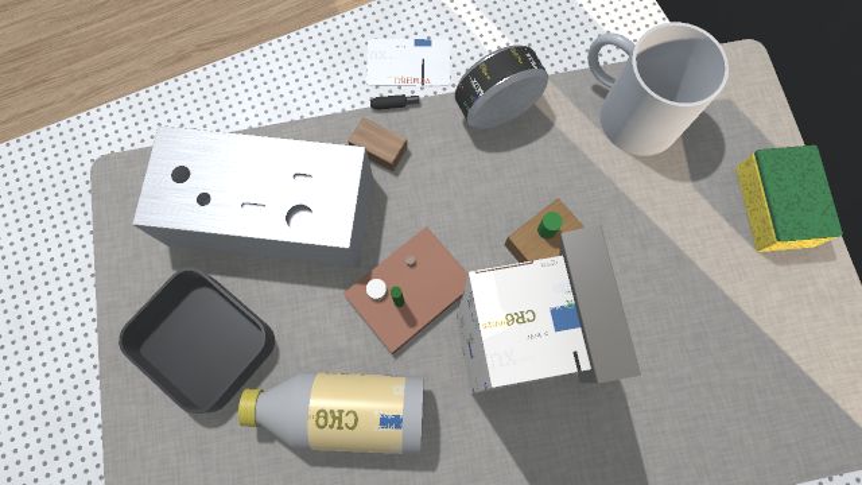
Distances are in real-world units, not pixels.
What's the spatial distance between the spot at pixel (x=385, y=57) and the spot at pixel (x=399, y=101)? roughly 2.4 inches
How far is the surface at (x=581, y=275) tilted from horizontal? roughly 12°
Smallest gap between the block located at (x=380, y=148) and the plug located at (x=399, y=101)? roughly 0.7 inches
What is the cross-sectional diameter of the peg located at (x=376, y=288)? roughly 0.7 inches
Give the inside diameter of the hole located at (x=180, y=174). roughly 0.6 inches
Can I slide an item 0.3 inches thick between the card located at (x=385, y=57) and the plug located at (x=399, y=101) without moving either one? yep
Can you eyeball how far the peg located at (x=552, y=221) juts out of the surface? roughly 1.0 inches
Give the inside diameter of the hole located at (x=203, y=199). roughly 0.5 inches
